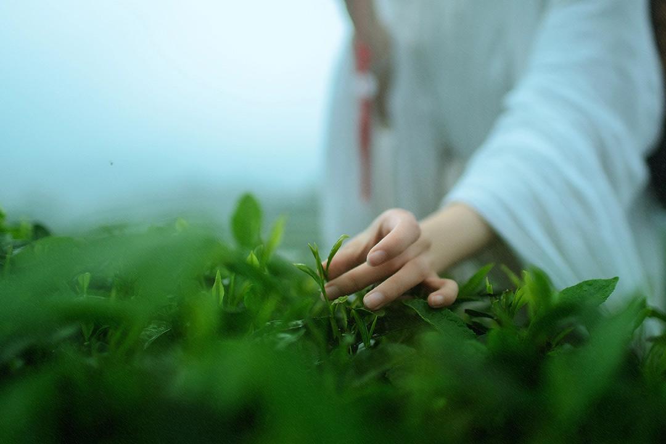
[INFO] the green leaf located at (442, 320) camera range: 55.9 cm
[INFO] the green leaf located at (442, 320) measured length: 7.5 cm
